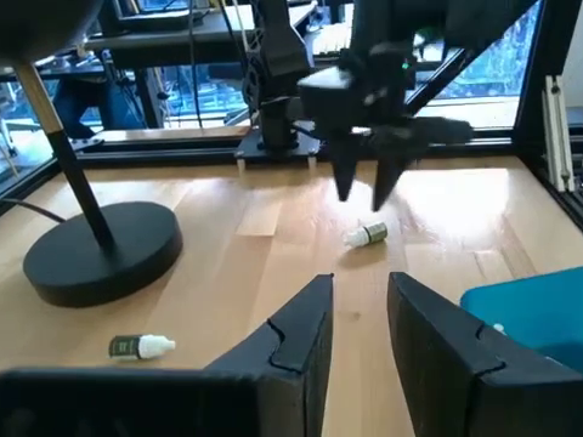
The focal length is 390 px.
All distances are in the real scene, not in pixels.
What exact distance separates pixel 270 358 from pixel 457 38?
30.4 centimetres

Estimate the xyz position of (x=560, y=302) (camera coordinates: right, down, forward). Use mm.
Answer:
(194, 61, 271)

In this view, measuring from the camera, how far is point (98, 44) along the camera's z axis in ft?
2.95

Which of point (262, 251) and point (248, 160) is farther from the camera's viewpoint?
point (248, 160)

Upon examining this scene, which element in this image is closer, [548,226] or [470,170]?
[548,226]

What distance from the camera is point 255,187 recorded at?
544 mm

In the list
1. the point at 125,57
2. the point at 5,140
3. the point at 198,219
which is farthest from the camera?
the point at 5,140

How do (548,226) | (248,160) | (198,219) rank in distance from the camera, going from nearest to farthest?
1. (548,226)
2. (198,219)
3. (248,160)

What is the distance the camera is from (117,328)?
352 millimetres

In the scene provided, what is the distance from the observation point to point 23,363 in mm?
329

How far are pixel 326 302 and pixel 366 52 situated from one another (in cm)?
31.7

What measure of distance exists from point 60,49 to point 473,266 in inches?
16.00

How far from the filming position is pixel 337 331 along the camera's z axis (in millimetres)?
325

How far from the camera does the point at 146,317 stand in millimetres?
360

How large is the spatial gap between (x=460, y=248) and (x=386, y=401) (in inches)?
7.46

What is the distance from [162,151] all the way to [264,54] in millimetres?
243

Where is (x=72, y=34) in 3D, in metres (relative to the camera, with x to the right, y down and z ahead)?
(-0.171, -0.144, 0.315)

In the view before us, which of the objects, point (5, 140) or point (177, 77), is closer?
point (177, 77)

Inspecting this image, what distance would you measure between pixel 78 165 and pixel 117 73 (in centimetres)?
68.9

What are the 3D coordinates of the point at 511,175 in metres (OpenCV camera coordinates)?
(0.294, -0.058, 0.508)

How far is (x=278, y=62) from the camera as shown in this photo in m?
0.52

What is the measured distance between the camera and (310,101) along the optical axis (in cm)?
33.8

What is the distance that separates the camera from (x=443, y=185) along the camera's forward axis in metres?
0.50
